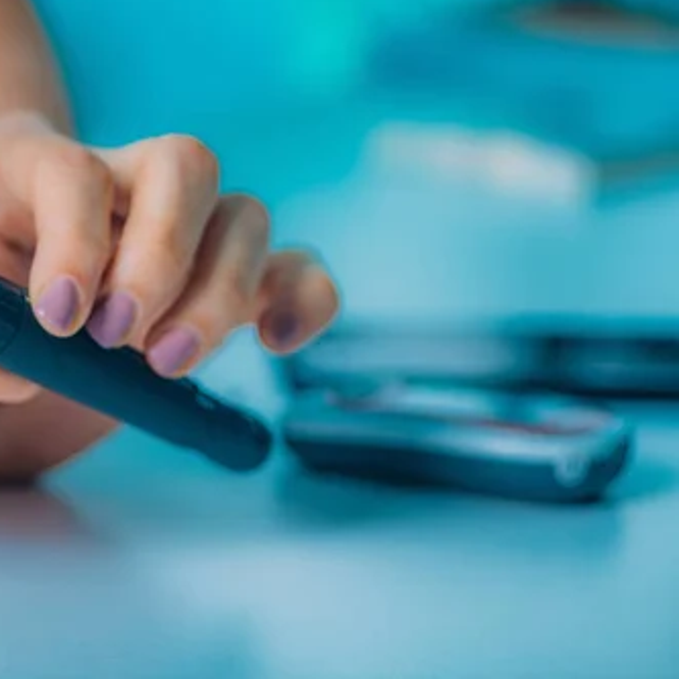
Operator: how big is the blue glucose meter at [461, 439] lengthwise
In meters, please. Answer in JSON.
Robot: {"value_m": 0.095}
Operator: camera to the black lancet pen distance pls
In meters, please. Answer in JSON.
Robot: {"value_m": 0.548}
